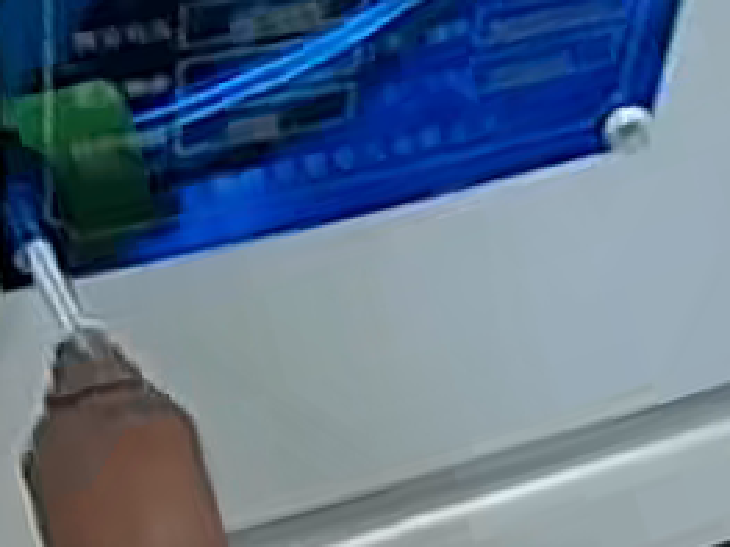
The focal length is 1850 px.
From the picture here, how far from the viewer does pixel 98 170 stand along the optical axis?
0.754ft

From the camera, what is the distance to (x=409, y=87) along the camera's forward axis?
0.24 metres

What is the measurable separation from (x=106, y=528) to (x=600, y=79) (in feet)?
0.32

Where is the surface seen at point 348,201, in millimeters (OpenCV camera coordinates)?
(-2, -10, 256)

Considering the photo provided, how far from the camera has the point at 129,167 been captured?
231mm

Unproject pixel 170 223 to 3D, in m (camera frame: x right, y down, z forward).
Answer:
(-0.025, -0.007, 0.239)

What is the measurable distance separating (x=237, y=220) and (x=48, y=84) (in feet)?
0.12

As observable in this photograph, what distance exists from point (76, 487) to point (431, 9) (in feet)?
0.25

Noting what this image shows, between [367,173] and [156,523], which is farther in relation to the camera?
[367,173]

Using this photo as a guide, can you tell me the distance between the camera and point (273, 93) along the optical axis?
9.26 inches

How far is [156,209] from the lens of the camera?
0.778 feet

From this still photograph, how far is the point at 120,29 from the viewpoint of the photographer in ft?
0.72

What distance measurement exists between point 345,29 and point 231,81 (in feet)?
0.05

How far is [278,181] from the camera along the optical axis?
24.5 centimetres

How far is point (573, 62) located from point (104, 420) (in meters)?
0.09

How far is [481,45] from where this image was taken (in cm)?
24.6

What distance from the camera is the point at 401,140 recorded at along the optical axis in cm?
25.0

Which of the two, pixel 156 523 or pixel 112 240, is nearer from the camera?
pixel 156 523

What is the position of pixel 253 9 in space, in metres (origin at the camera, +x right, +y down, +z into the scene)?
(-0.014, -0.032, 0.225)

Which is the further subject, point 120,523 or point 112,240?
point 112,240

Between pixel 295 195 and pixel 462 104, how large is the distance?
26mm
